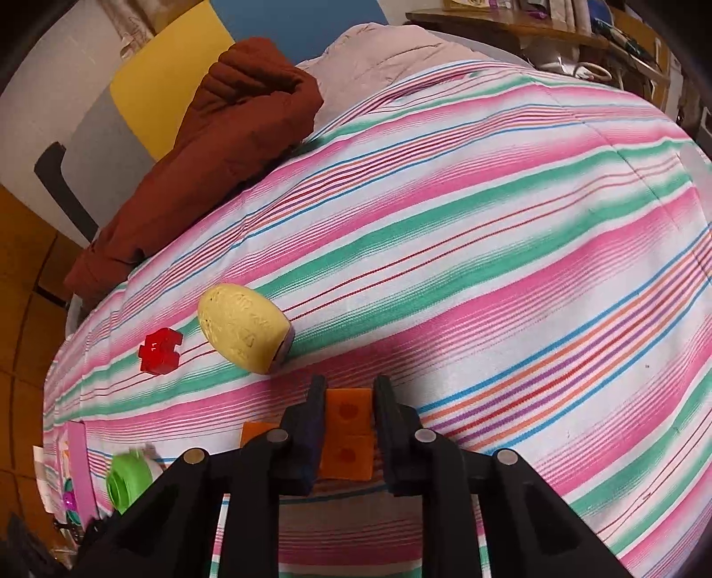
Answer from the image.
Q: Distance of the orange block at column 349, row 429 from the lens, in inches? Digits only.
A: 4.2
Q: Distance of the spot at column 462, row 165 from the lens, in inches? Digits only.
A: 6.2
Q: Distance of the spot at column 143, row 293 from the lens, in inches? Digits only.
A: 9.2
